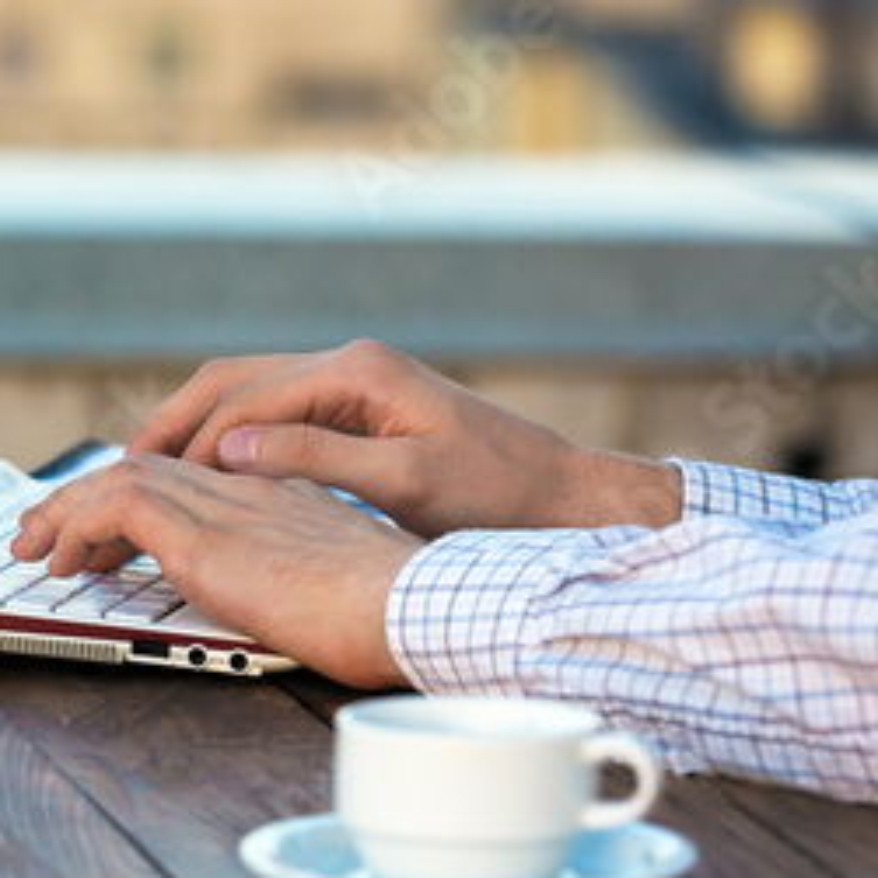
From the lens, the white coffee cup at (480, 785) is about 113.6 centimetres away.
